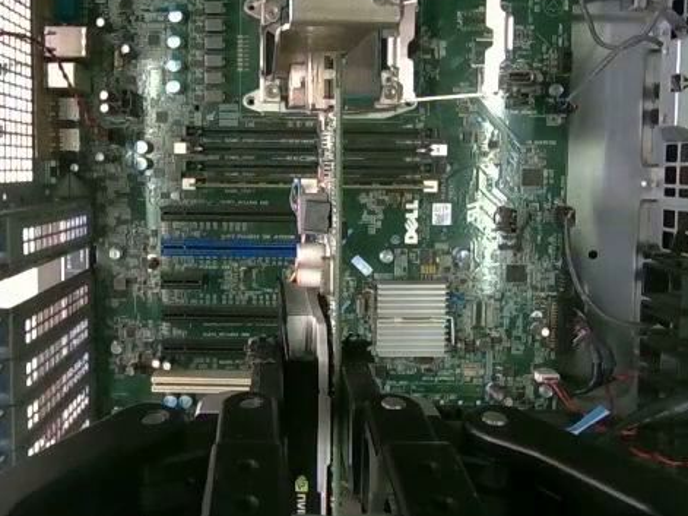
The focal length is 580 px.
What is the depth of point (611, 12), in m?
0.353
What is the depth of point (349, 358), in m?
0.141
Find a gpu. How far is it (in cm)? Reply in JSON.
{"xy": [308, 348], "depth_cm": 14.3}
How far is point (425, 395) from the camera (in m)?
0.351
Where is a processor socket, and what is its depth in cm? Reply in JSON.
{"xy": [371, 85], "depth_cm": 34.0}
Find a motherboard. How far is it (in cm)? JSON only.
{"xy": [468, 200], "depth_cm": 34.5}
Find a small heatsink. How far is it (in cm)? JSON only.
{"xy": [412, 320], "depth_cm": 34.5}
